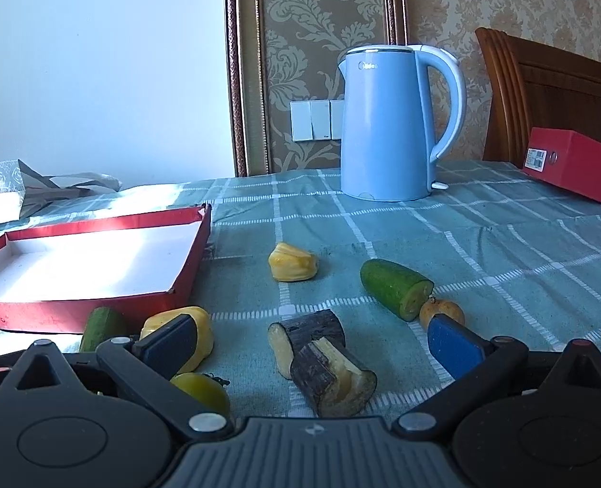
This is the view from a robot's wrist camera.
Looking through the camera, the surface at column 249, row 294 is about twelve inches away.
The depth at the surface at column 421, row 374 is eight inches.
Looking through the camera, the surface at column 8, row 243 is about fifteen inches away.
Of the surface at column 99, row 222 and the surface at column 330, row 81, the one nearer the lens is the surface at column 99, row 222.
From the lens, the surface at column 467, row 248 is about thirteen inches away.
From where the picture was taken, the surface at column 79, row 108 is about twenty-nine inches away.
